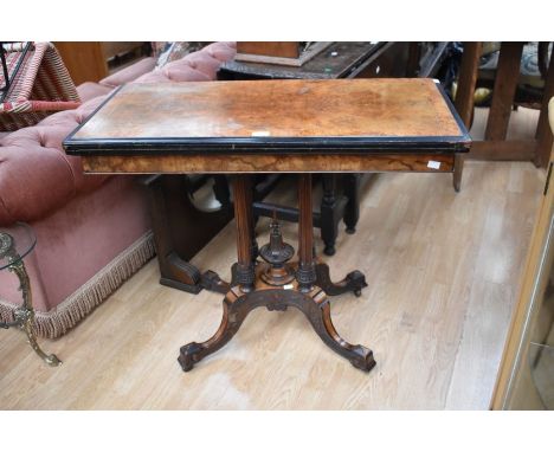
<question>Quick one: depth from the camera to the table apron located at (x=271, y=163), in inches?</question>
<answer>74.7 in</answer>
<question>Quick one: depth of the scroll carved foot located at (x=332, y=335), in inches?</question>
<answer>92.0 in</answer>
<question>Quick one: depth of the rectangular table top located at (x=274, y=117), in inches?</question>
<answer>77.2 in</answer>
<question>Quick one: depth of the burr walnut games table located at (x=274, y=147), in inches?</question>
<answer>73.1 in</answer>
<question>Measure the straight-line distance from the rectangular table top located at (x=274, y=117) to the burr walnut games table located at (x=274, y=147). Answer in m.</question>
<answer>0.129 m</answer>
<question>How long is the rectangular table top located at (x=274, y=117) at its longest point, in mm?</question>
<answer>904 mm</answer>
